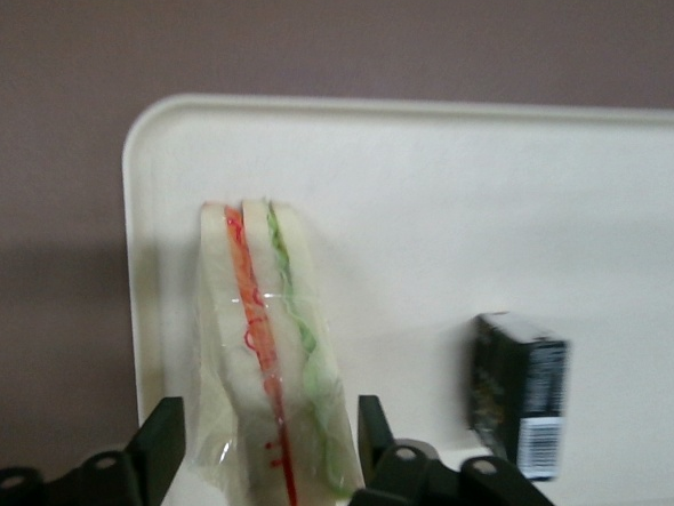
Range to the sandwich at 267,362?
~17.6 centimeters.
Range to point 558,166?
~25.5 centimeters.
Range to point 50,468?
~23.5 centimeters.
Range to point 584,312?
~26.8 centimeters.
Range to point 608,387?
~27.6 centimeters.
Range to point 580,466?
~28.0 centimeters.
